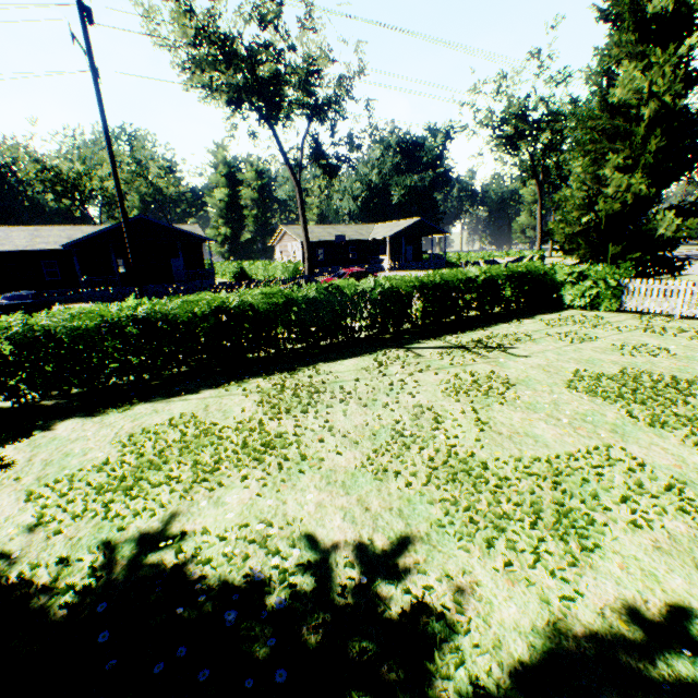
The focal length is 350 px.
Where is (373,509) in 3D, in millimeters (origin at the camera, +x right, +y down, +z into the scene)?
(299, 1957, 4246)

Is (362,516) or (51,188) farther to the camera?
(51,188)

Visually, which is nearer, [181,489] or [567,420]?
[181,489]

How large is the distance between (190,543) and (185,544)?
0.05m

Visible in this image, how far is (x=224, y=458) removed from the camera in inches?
213

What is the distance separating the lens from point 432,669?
8.44 ft

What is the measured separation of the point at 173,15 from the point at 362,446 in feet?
104

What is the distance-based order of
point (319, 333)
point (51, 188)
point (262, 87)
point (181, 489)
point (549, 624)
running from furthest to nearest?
point (51, 188), point (262, 87), point (319, 333), point (181, 489), point (549, 624)

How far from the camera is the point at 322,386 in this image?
26.8 feet

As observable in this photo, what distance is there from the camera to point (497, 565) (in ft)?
11.2

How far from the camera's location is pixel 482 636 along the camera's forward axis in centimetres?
282

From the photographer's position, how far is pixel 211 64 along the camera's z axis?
22578mm

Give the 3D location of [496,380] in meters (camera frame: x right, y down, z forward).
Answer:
(3.36, 0.71, 7.93)

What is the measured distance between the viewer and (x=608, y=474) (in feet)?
15.2

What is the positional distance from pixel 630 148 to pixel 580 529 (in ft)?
68.9

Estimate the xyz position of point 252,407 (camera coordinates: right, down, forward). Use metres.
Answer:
(-2.01, 1.22, 7.27)

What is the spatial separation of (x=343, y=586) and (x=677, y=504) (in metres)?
3.88

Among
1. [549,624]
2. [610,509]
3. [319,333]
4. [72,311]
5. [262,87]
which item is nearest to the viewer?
[549,624]

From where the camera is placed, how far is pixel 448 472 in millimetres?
4828

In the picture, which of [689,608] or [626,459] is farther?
[626,459]

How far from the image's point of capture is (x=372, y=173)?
61.2m

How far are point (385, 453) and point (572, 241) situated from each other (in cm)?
1910

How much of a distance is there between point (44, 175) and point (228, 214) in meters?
28.4
